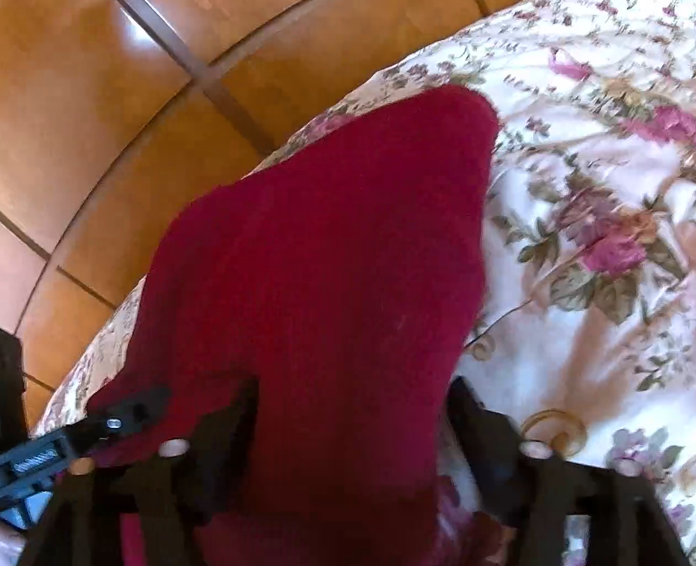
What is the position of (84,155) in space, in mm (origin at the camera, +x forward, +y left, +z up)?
(340, 364, 181)

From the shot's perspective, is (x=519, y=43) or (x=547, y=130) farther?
(x=519, y=43)

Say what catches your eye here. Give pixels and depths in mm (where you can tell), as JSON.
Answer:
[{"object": "flowered bedcover", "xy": [630, 315], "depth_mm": 96}, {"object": "dark red knitted garment", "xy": [326, 260]}]

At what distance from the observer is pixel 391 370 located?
82mm

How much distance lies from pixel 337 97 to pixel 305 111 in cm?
4.8

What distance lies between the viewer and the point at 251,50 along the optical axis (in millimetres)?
340

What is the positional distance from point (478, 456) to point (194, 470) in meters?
0.071

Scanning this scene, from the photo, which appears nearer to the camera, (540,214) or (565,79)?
(540,214)

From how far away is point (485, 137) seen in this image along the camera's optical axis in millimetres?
132

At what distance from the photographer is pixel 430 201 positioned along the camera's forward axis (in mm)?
102

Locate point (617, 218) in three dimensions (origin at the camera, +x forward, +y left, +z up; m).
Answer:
(0.123, -0.130, 0.033)

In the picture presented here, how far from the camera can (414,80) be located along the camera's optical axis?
301mm

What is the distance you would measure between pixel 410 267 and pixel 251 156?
410mm

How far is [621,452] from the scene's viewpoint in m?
0.074

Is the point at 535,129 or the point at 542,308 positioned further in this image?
the point at 535,129

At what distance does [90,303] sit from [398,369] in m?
0.619

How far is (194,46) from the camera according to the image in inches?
12.30

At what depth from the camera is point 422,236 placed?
0.096 meters
